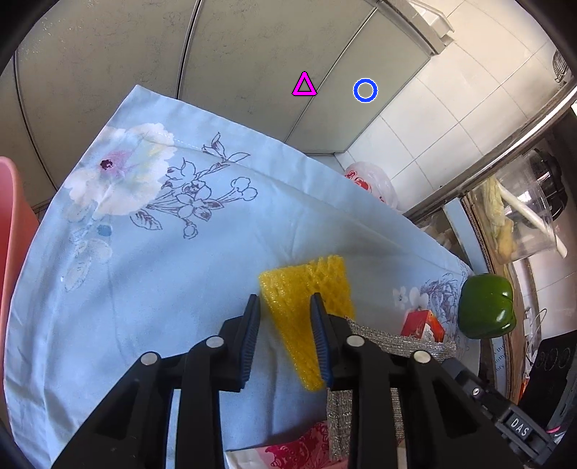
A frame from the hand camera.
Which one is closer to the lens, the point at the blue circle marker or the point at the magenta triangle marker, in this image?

point at the magenta triangle marker

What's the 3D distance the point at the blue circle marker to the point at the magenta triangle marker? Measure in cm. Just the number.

25.4

